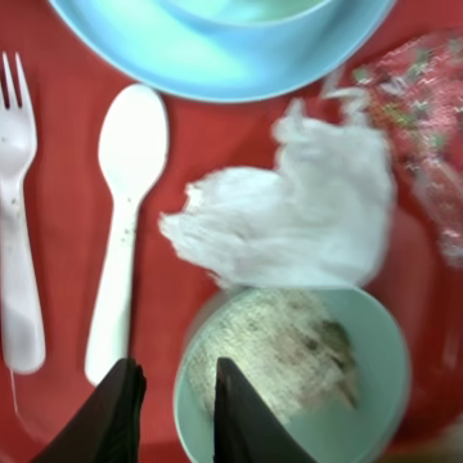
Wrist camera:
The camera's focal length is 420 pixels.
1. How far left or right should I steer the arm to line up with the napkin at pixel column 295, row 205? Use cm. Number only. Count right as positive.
5.5
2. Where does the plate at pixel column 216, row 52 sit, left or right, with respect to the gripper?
right
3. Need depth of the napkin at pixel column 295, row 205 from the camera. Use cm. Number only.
19.5
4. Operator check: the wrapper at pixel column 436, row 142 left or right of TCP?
right
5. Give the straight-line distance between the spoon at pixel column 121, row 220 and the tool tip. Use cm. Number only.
13.1
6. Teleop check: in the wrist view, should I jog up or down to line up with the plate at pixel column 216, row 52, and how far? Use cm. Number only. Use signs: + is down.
-6.2
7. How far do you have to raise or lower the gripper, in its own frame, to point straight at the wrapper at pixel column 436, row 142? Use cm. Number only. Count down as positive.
-1.5
